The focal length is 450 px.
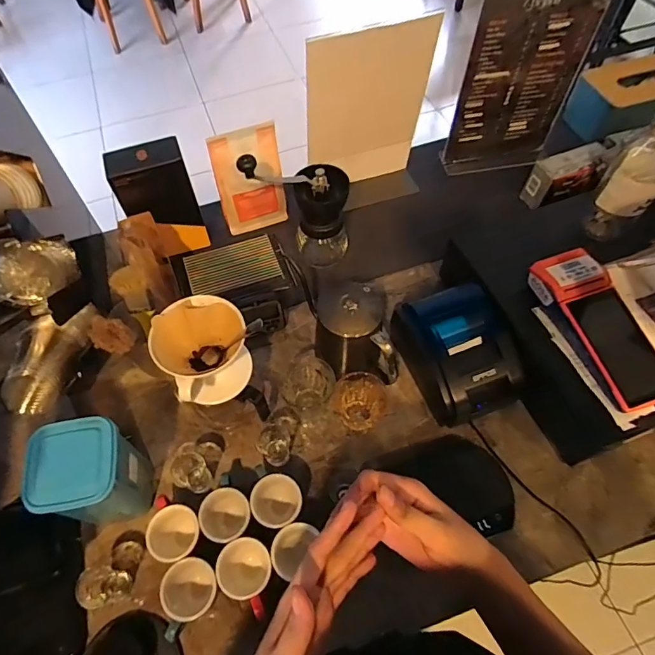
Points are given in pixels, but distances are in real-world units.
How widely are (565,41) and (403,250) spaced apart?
1.416ft

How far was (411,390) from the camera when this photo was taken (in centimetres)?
67.4

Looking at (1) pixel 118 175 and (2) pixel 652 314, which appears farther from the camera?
(1) pixel 118 175

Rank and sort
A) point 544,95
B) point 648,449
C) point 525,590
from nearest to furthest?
1. point 525,590
2. point 648,449
3. point 544,95

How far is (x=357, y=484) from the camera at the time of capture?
14.99 inches

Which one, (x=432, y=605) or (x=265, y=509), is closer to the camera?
(x=432, y=605)

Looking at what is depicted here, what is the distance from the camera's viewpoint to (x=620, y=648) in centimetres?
115.3

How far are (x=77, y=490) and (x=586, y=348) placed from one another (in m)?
0.61

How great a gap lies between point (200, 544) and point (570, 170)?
2.666 ft

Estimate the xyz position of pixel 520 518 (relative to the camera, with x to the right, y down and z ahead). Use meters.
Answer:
(0.246, 0.247, 0.575)

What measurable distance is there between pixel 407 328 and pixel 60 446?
1.520ft

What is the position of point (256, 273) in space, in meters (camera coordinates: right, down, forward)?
(-0.125, -0.092, 0.774)

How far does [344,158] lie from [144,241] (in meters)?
0.52

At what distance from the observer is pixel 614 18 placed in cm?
204.2

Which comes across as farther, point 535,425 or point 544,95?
point 544,95

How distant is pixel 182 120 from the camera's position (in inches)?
93.36

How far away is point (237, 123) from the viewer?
224.3 centimetres

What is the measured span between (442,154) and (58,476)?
849 mm

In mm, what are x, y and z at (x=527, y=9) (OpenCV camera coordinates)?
(299, -477, 714)

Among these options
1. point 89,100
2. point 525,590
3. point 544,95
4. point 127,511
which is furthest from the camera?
point 89,100

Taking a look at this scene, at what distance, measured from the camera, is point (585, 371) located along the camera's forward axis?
57.2 cm

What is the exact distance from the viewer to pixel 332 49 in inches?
37.03

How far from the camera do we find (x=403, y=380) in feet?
2.25
